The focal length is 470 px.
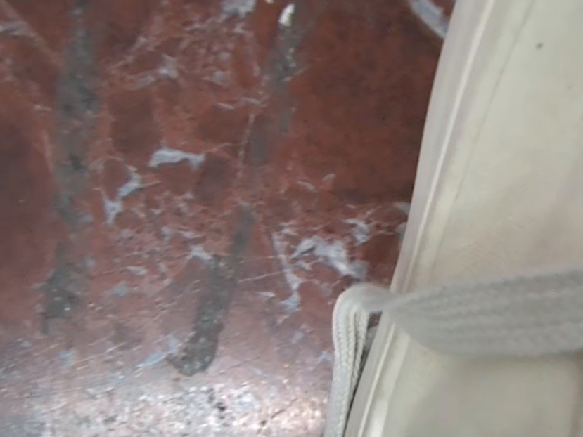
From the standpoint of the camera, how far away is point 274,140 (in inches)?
5.64

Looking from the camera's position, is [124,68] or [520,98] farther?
[124,68]

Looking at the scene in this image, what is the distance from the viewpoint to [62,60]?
0.492 feet

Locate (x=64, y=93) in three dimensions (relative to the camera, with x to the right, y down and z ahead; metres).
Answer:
(-0.059, -0.032, 0.152)

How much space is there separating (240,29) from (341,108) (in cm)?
3.3

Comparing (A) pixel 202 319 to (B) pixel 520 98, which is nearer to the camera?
(B) pixel 520 98

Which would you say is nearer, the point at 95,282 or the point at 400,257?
the point at 400,257

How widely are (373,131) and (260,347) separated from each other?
0.072 metres

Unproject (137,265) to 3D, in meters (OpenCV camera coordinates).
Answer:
(-0.043, 0.013, 0.159)

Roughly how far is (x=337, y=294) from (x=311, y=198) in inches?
1.14

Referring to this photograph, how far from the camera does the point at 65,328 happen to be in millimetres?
167

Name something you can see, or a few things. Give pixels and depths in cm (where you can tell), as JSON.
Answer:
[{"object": "lace", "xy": [529, 308]}, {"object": "shoe", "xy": [558, 146], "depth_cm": 7.7}]

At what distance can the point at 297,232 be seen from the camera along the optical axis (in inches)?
5.80

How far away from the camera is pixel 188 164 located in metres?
0.149

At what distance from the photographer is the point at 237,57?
141mm

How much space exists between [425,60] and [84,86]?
0.308ft

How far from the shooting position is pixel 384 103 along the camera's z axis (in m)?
0.135

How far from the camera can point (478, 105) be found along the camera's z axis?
89mm
